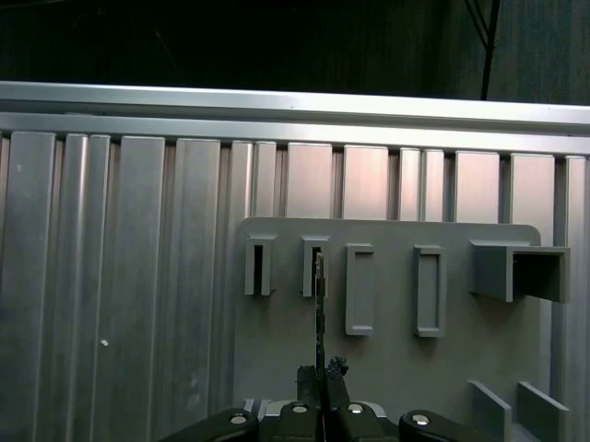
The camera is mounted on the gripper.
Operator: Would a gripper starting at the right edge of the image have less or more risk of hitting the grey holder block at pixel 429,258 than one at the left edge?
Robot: More
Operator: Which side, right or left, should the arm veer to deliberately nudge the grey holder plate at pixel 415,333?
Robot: Right
